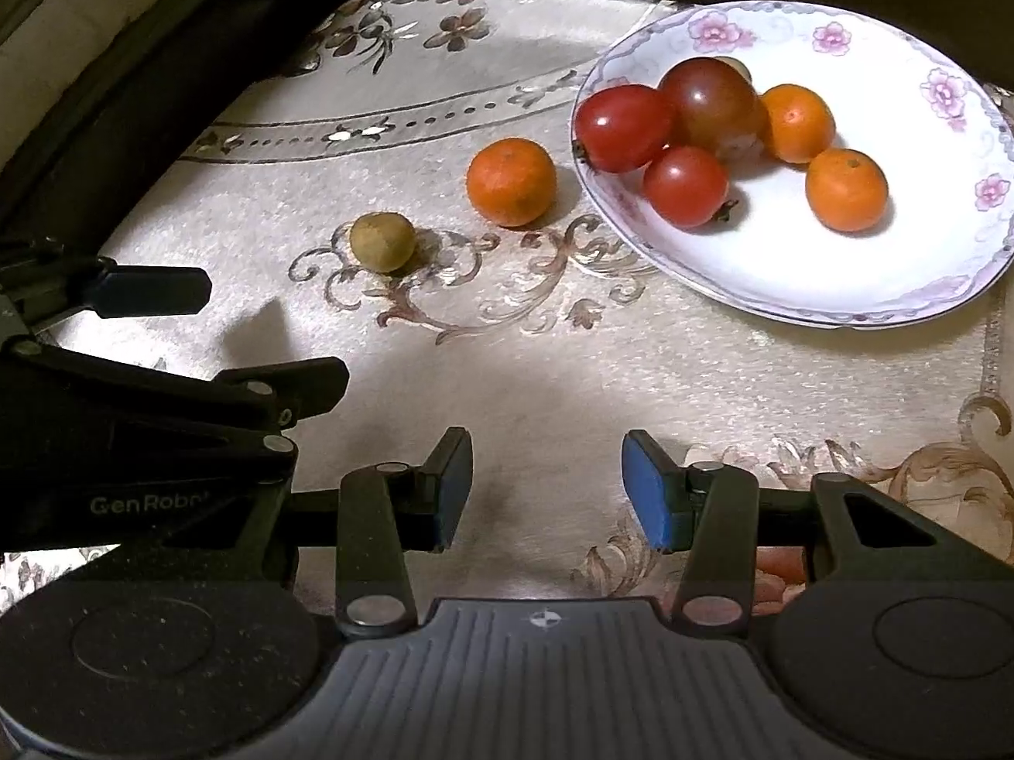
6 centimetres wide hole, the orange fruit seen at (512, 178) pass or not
Yes
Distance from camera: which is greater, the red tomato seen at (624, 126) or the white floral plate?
When the red tomato seen at (624, 126) and the white floral plate are compared by camera distance, the farther is the white floral plate.
